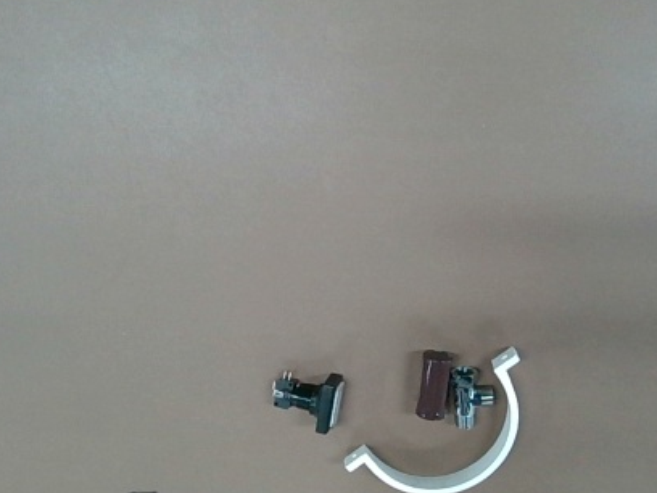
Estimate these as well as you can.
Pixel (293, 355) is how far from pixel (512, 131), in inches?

approx. 11.3 inches

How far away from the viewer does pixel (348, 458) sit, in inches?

approx. 23.5 inches

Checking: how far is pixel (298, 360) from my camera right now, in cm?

approx. 59.8 centimetres

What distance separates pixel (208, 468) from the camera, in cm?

approx. 62.3 centimetres

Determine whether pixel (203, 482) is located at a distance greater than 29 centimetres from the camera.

yes

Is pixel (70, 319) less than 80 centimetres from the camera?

yes

